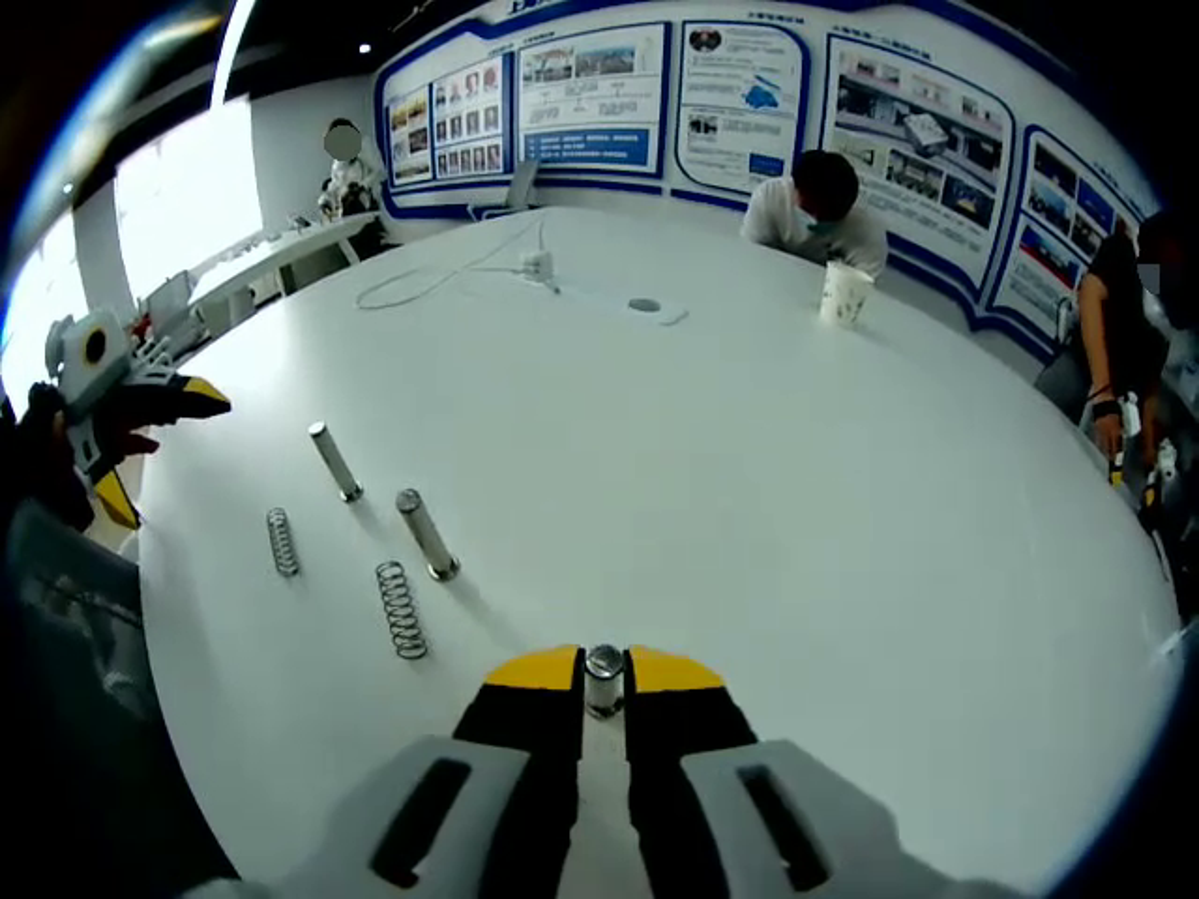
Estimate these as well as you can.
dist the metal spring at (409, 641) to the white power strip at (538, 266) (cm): 46
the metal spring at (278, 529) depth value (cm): 19
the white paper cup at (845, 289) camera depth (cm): 42
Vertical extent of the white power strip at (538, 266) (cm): 3
